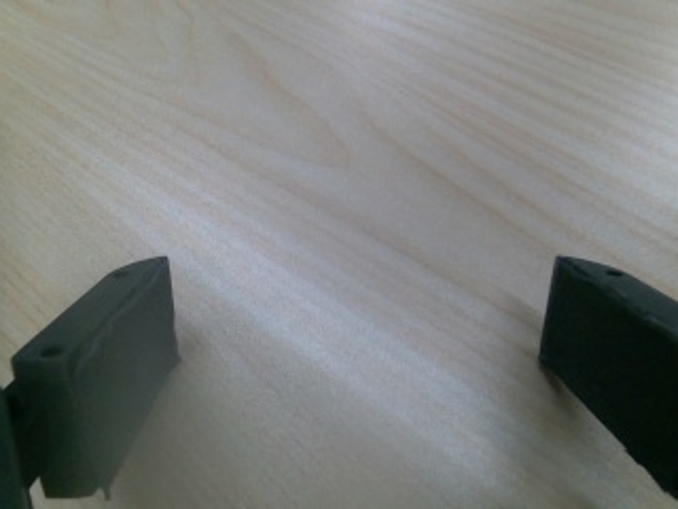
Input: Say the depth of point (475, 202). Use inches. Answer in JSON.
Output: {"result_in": 4.8}
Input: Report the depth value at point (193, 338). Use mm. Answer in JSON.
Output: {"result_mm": 102}
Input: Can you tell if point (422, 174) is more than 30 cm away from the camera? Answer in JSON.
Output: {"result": false}
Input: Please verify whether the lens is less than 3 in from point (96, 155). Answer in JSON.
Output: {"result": false}
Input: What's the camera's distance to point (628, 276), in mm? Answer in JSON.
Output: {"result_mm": 78}
